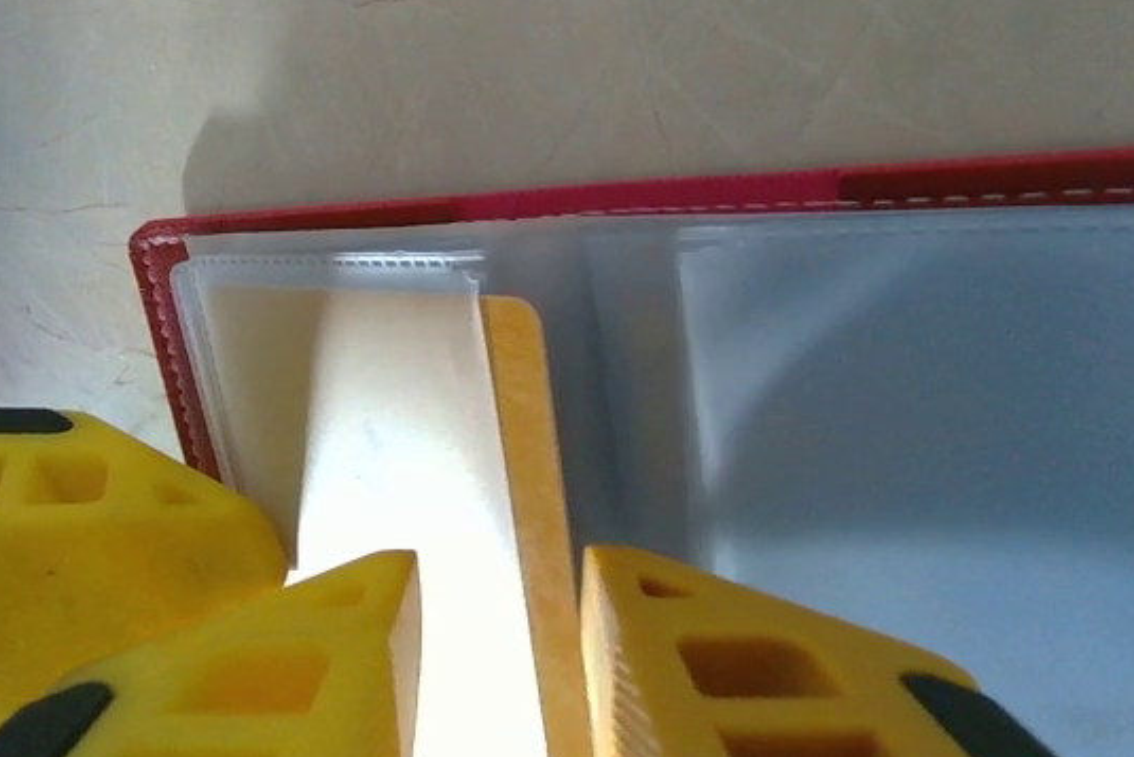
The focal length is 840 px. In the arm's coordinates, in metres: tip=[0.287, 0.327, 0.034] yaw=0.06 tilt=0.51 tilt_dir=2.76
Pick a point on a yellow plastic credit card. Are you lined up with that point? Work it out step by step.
Yellow plastic credit card: pixel (537, 501)
Spot straight below the gripper: (525, 563)
Offset right in the image ~ 0.002 m
Offset up in the image ~ 0.009 m
Image right, in the arm's axes = (cos(yaw), sin(yaw)) = (cos(0.06), sin(0.06)) = (0.998, 0.060)
Image up, in the arm's axes = (-sin(yaw), cos(yaw)) = (-0.060, 0.998)
Move = offset right * image right + offset up * image up = 0.002 * (0.998, 0.060) + 0.009 * (-0.060, 0.998) = (0.001, 0.009) m
New position = tip + move = (0.287, 0.327) + (0.001, 0.009) = (0.288, 0.336) m
Distance to move = sqrt(0.001**2 + 0.009**2) = 0.009 m
Lined up (within 0.02 m)? 0.009 < 0.02, so yes
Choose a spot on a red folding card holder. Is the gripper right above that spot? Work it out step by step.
Red folding card holder: pixel (668, 196)
Spot straight below the gripper: (525, 563)
Offset right in the image ~ 0.013 m
Offset up in the image ~ 0.043 m
Image right, in the arm's axes = (cos(yaw), sin(yaw)) = (cos(0.06), sin(0.06)) = (0.998, 0.060)
Image up, in the arm's axes = (-sin(yaw), cos(yaw)) = (-0.060, 0.998)
Move = offset right * image right + offset up * image up = 0.013 * (0.998, 0.060) + 0.043 * (-0.060, 0.998) = (0.010, 0.044) m
New position = tip + move = (0.287, 0.327) + (0.010, 0.044) = (0.297, 0.371) m
Distance to move = sqrt(0.010**2 + 0.044**2) = 0.045 m
Lined up (within 0.02 m)? 0.045 >= 0.02, so no
